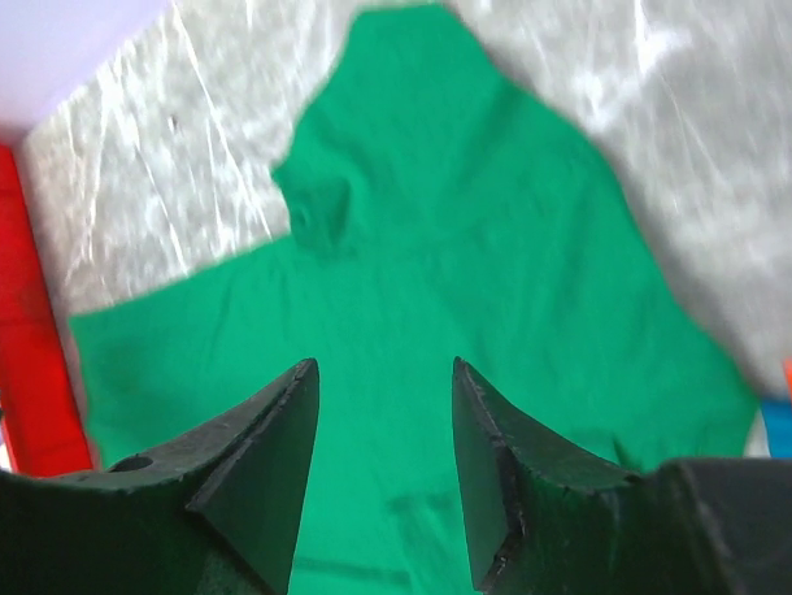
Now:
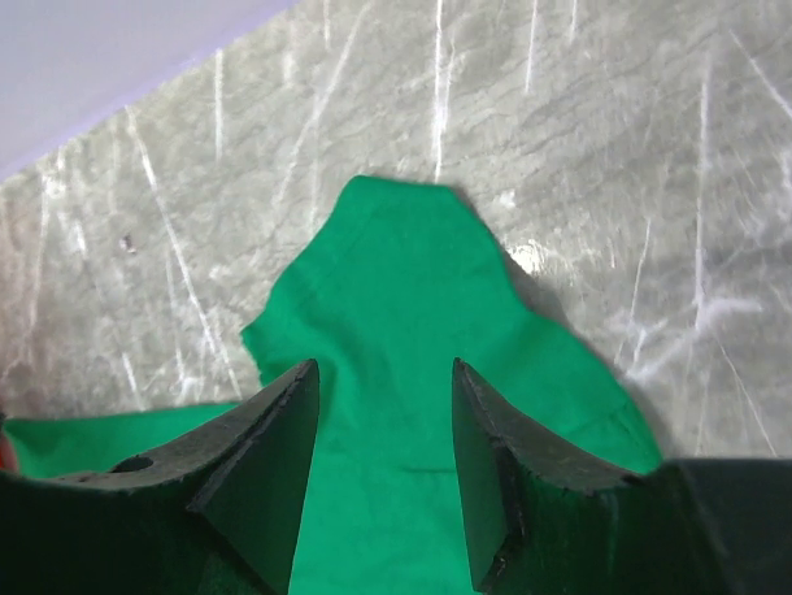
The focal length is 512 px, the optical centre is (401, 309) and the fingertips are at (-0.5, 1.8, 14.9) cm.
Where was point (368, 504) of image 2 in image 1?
[380, 302]
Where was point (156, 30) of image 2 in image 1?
out of view
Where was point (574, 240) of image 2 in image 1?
[536, 14]
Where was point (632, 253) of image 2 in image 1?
[583, 13]
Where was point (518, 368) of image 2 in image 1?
[497, 140]
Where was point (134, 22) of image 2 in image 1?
out of view
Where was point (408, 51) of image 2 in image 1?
out of view
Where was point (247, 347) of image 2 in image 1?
[275, 185]
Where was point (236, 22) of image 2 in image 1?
out of view
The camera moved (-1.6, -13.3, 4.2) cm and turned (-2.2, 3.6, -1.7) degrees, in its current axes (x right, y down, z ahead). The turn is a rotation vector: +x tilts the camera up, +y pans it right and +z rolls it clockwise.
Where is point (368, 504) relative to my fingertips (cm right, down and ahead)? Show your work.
Same point in image 1: (380, 302)
Lens distortion: small
Corrected for the turn = (380, 302) rotated by (2.2, -3.6, 1.7) degrees = (348, 281)
Disparity in y = 281 - 504 = -223 px
Pixels from centre = 281 - 309 = -28 px
Depth = (focal length × move down - pixels from centre × move ahead) / disparity = (512 × (-13.3) - (-28) × 4.2) / (-223) = (-6809.6 - (-117.6)) / (-223) = -6692 / (-223) = 30.0 cm
Right of the camera = (x - centre x) × depth / focal length = (368 - 401) × 30.0 / 512 = -1.9 cm
Down from the camera = (y - centre y) × depth / focal length = (504 - 309) × 30.0 / 512 = 11.4 cm
Offset = (right, down, depth) - fingertips = (-1.9, 11.4, 30.0) - (-0.5, 1.8, 14.9) = (-1.4, 9.6, 15.1) cm
Between the fingers? no
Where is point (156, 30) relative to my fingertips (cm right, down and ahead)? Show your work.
Same point in image 1: out of view, so can't triangulate
Depth by eye ≈ 29.3 cm
Right of the camera ≈ -14.2 cm
Down from the camera ≈ -16.2 cm
Offset = (right, down, depth) - fingertips = (-14.2, -16.2, 29.3) - (-0.5, 1.8, 14.9) = (-13.7, -18.0, 14.4) cm
Between the fingers? no
